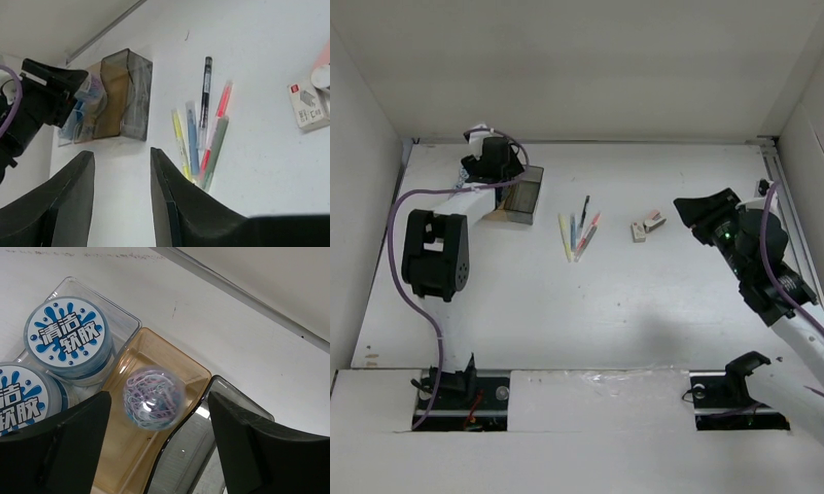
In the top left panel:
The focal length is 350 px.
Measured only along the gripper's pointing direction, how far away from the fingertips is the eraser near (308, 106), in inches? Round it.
About 6 inches along the axis.
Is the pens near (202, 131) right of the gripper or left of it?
Should be right.
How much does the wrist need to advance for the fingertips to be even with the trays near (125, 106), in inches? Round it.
About 12 inches along the axis.
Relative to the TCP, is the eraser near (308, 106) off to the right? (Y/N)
Y.
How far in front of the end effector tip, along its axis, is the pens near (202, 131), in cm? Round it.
About 22 centimetres along the axis.
